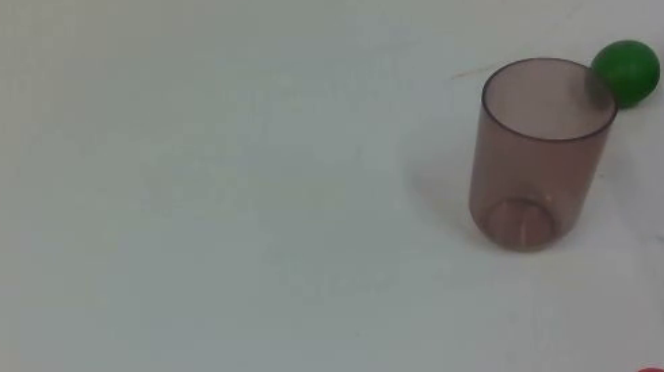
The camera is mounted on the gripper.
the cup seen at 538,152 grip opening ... 6.5 centimeters
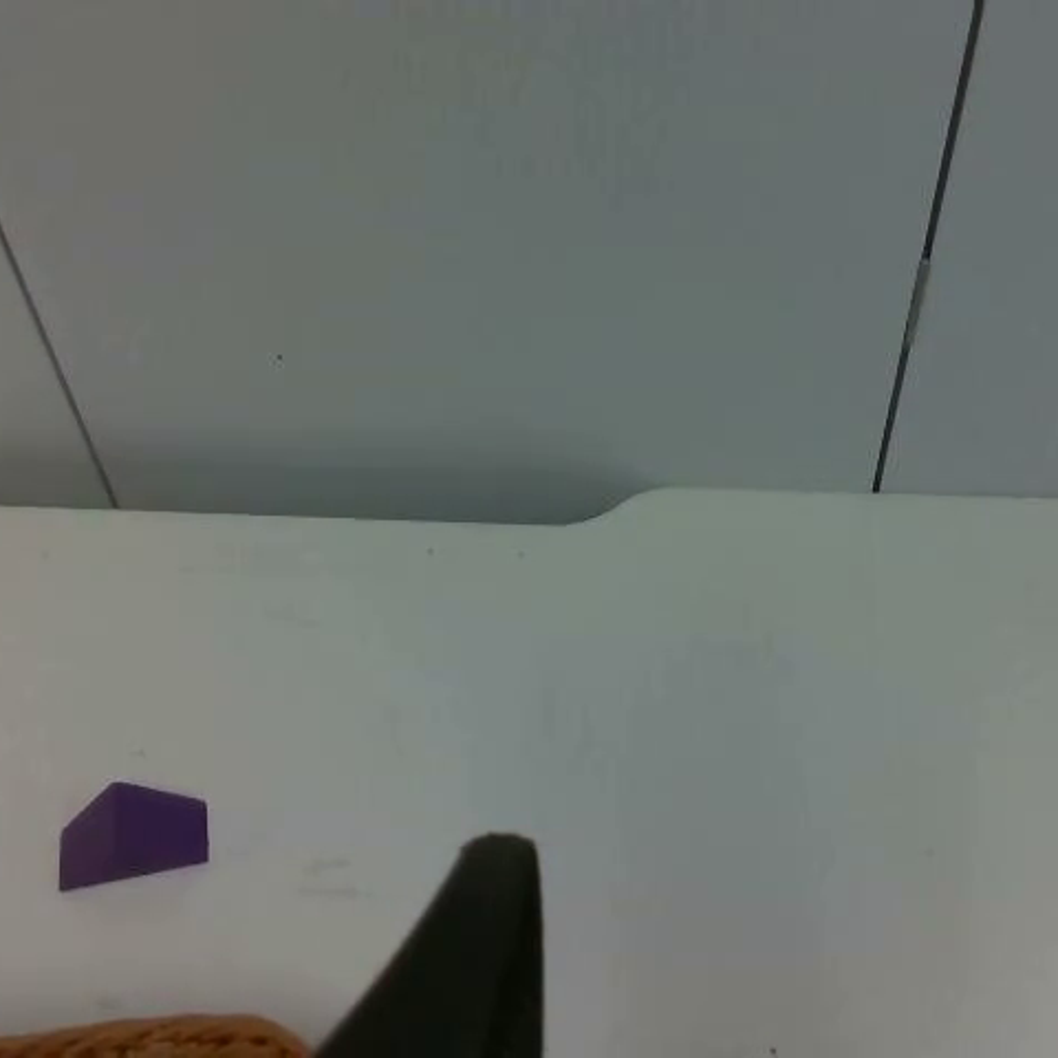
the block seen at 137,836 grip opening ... 3.9 centimeters
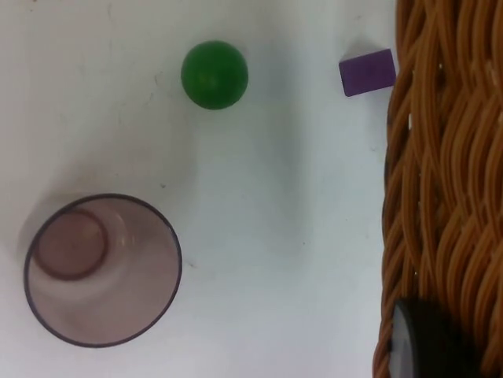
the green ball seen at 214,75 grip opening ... 4.4 centimeters
